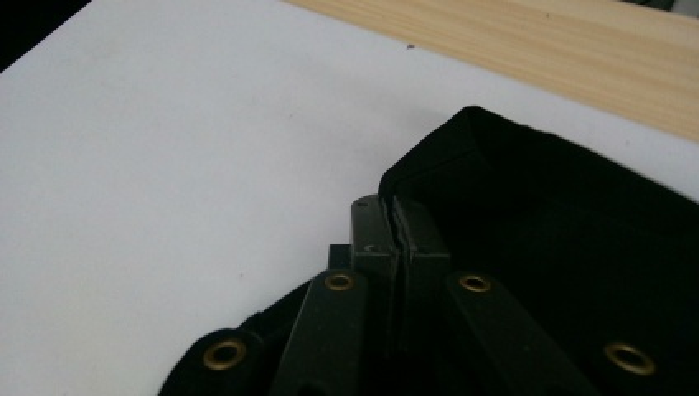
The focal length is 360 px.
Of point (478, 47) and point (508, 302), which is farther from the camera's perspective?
point (478, 47)

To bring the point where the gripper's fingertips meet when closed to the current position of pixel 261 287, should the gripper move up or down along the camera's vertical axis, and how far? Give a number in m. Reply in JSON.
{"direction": "down", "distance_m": 0.026}

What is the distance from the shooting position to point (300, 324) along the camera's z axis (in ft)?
0.197

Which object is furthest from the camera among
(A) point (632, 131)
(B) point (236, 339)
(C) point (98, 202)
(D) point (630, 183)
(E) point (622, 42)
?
(E) point (622, 42)

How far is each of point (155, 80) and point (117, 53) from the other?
0.038 m

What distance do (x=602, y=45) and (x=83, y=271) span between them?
0.861ft

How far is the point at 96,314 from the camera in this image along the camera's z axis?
134 mm

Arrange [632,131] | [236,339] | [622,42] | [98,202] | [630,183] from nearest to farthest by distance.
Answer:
[236,339], [630,183], [632,131], [98,202], [622,42]

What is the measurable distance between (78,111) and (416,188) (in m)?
0.183

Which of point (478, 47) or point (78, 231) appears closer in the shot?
point (78, 231)

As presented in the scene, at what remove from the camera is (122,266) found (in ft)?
0.465

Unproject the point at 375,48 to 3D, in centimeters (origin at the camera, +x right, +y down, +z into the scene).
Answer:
(1.3, -7.2, 17.4)

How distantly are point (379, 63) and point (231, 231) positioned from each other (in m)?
0.102

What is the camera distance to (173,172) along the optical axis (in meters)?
0.159

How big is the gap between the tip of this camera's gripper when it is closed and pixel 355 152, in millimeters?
45

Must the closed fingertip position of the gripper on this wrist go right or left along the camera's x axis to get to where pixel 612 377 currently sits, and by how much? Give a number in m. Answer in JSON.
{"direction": "right", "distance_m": 0.029}

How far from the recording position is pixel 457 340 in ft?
0.213

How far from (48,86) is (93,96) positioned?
3.3cm

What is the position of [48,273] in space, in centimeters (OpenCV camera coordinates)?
(-12.3, 3.1, 14.6)

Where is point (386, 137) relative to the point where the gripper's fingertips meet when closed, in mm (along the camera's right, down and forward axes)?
(7, -32, 38)

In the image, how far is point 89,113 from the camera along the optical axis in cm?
18.4

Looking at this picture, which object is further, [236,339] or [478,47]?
[478,47]

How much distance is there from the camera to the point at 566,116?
142 mm

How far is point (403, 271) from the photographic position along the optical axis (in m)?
0.080

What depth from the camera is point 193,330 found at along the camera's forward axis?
0.126 meters

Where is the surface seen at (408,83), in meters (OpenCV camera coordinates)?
(0.027, -0.052, 0.161)

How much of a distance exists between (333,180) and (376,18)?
0.411 feet
